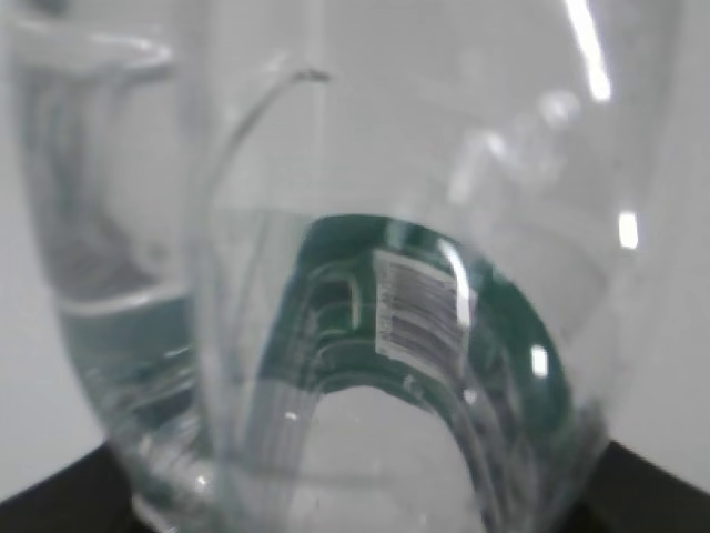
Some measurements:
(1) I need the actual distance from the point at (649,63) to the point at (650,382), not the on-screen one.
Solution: 7.3 inches
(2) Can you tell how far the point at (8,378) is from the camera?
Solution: 12.0 inches
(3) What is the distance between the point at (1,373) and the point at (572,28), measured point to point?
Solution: 15.1 inches
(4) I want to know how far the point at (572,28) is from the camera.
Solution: 13.1 inches
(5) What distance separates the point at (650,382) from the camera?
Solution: 11.3 inches
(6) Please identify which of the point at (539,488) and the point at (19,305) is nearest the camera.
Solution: The point at (539,488)
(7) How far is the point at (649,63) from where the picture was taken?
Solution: 12.8 inches
